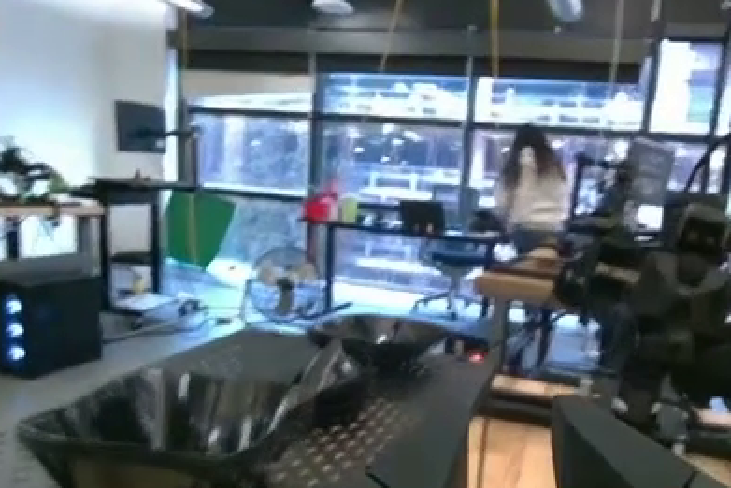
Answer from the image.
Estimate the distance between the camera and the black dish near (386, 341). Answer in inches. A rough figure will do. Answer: 18 inches
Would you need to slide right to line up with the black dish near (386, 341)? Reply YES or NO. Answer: NO
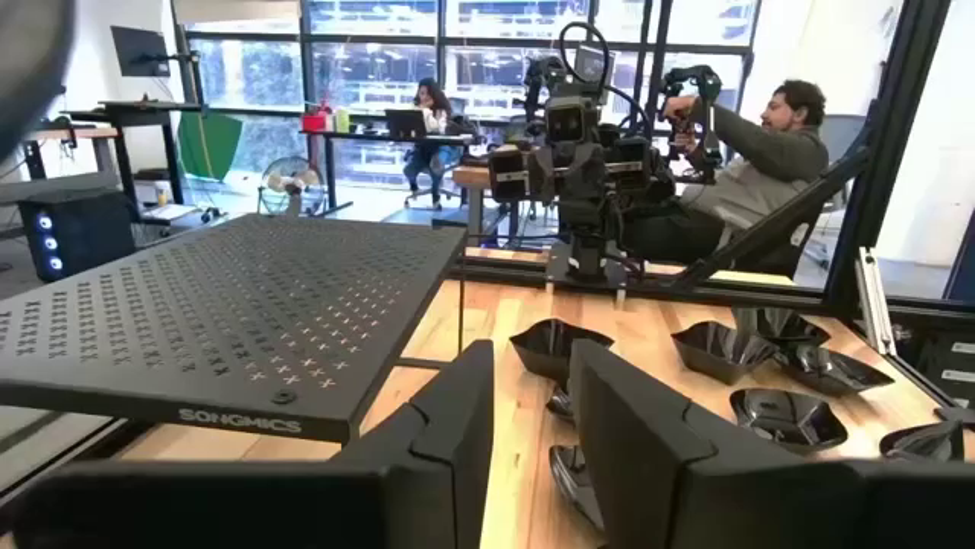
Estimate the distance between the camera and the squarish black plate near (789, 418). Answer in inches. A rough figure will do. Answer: 17 inches
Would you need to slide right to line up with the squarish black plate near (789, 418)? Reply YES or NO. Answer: YES
